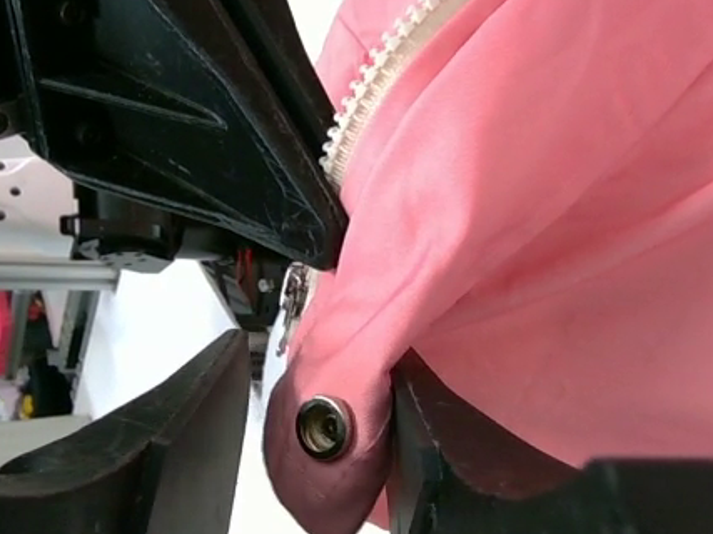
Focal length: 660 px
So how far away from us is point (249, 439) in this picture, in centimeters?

roughly 54.5 cm

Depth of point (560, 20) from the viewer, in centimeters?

roughly 11.5 cm

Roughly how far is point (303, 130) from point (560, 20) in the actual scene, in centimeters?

roughly 5.6 cm

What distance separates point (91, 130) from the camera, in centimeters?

roughly 16.2 cm

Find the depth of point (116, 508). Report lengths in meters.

roughly 0.063 m

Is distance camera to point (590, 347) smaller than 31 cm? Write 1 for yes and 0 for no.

1

